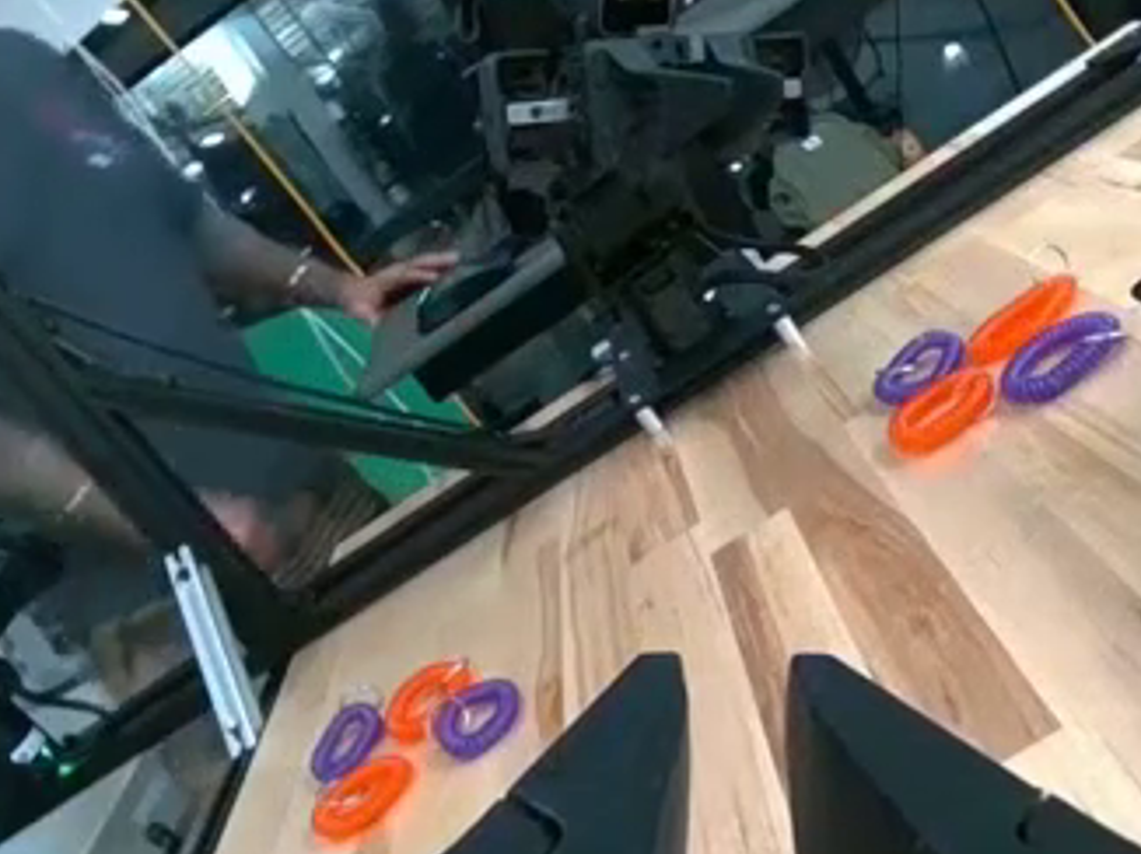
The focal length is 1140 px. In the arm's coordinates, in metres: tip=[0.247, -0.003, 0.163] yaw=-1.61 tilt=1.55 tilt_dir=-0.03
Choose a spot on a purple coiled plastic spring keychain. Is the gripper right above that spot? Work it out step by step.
Purple coiled plastic spring keychain: pixel (1079, 344)
Spot straight below the gripper: below the image
Offset right in the image ≈ 0.115 m
Offset up in the image ≈ 0.396 m
Image right, in the arm's axes = (cos(yaw), sin(yaw)) = (cos(-1.61), sin(-1.61)) = (-0.039, -0.999)
Image up, in the arm's axes = (-sin(yaw), cos(yaw)) = (0.999, -0.039)
Move = offset right × image right + offset up × image up = 0.115 × (-0.039, -0.999) + 0.396 × (0.999, -0.039) = (0.391, -0.130) m
New position = tip + move = (0.247, -0.003) + (0.391, -0.130) = (0.638, -0.133) m
Distance to move = √(0.391² + (-0.130)²) = 0.412 m
Lined up (within 0.02 m)? 0.412 ≥ 0.02, so no
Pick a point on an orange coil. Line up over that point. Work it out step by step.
Orange coil: pixel (953, 407)
Spot straight below the gripper: below the image
Offset right in the image ≈ 0.056 m
Offset up in the image ≈ 0.406 m
Image right, in the arm's axes = (cos(yaw), sin(yaw)) = (cos(-1.61), sin(-1.61)) = (-0.039, -0.999)
Image up, in the arm's axes = (-sin(yaw), cos(yaw)) = (0.999, -0.039)
Move = offset right × image right + offset up × image up = 0.056 × (-0.039, -0.999) + 0.406 × (0.999, -0.039) = (0.403, -0.072) m
New position = tip + move = (0.247, -0.003) + (0.403, -0.072) = (0.650, -0.075) m
Distance to move = √(0.403² + (-0.072)²) = 0.409 m
Lined up already (within 0.02 m)? 0.409 ≥ 0.02, so no
